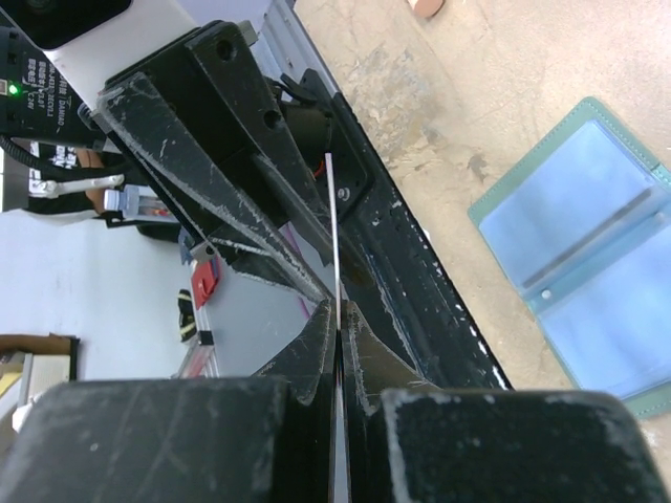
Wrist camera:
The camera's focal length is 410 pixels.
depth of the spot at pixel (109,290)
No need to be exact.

246 centimeters

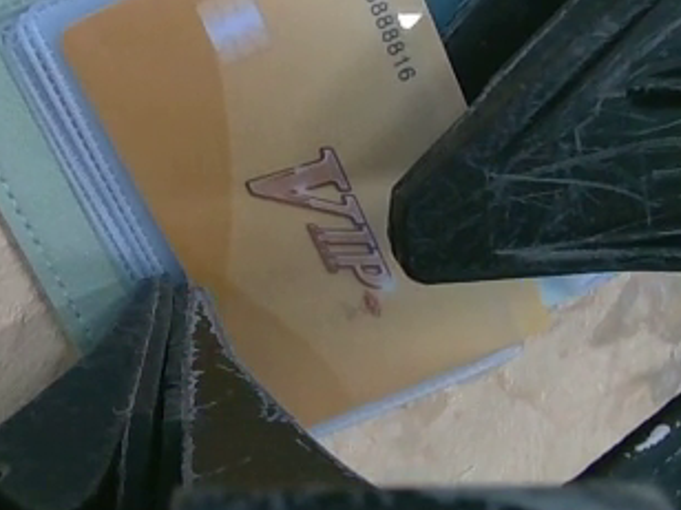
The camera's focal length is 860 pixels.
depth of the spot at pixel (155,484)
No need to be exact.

8 centimeters

